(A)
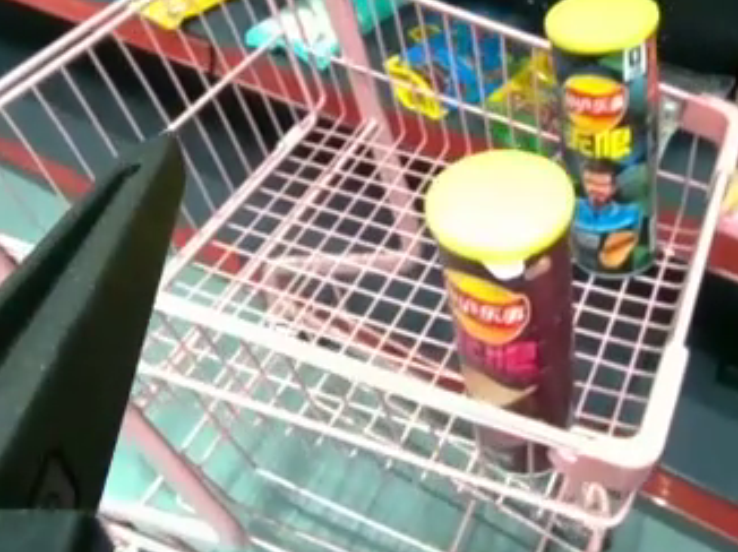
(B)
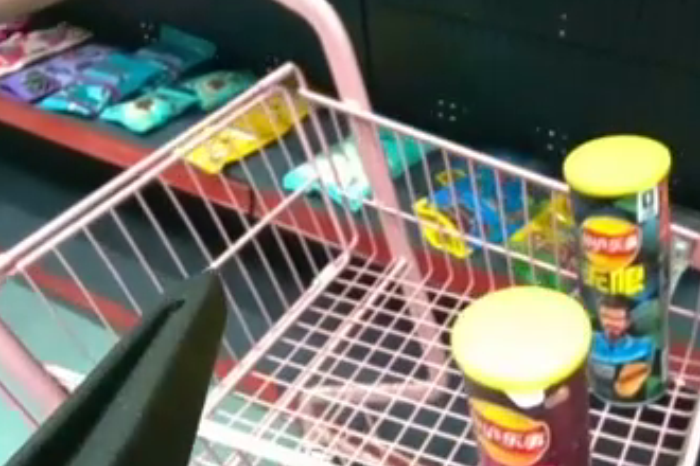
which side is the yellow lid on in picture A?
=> right
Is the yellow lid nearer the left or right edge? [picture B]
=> right
